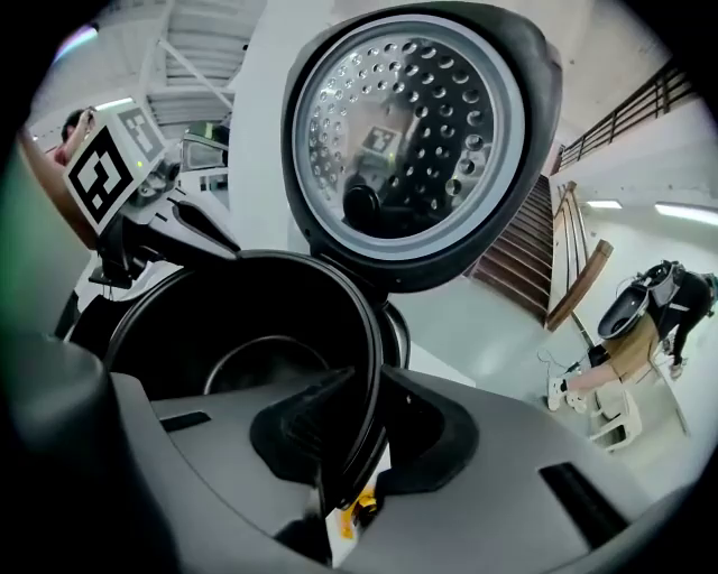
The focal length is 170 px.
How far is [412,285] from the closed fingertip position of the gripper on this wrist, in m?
0.086

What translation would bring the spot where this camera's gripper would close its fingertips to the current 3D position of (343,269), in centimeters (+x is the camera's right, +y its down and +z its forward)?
(-2.1, -7.2, 9.2)

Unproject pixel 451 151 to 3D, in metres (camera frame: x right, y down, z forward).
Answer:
(0.060, -0.097, 0.095)

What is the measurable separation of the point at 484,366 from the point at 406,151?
4.996 ft

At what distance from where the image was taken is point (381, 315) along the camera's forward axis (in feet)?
0.546

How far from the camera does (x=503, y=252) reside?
6.781 feet

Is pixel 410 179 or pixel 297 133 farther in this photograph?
pixel 297 133

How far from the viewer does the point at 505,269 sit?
1.970m

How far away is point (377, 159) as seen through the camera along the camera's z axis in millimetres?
131

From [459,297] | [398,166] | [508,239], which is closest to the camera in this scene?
[398,166]

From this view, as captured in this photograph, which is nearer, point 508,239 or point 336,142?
point 336,142

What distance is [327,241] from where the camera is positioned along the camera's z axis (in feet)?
0.656

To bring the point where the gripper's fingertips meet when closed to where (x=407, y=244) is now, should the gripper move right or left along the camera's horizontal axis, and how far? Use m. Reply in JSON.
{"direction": "right", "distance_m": 0.044}

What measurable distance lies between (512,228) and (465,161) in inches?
128.97

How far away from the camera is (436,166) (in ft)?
0.351

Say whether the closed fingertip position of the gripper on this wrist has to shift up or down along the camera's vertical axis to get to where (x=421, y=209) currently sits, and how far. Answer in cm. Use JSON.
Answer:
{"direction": "up", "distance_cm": 11.7}

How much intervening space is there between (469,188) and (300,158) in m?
0.193

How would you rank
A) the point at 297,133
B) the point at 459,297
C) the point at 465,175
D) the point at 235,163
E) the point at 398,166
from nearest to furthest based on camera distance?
the point at 465,175 < the point at 398,166 < the point at 297,133 < the point at 235,163 < the point at 459,297

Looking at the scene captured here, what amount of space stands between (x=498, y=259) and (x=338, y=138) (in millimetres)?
2676

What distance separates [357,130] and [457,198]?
112 mm

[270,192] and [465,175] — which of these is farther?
[270,192]

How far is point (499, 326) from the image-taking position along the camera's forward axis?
146.0 centimetres

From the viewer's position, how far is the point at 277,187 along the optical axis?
695mm

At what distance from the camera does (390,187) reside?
138 millimetres

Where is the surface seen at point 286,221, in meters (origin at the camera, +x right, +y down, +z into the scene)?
(-0.445, -0.355, 0.843)

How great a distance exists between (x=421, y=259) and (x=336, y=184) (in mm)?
123

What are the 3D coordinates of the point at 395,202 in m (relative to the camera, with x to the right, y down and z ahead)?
(0.025, -0.075, 0.142)
